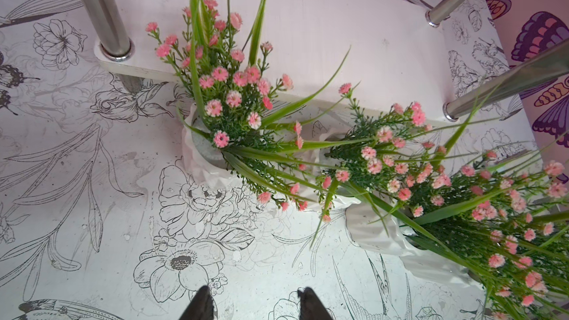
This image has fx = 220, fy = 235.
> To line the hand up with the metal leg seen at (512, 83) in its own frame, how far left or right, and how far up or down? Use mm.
Right 312 mm, then up 56 mm.
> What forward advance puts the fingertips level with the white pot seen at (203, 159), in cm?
~12.8 cm.
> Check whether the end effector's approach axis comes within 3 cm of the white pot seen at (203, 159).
No.
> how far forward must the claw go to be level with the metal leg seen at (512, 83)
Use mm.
~227 mm.
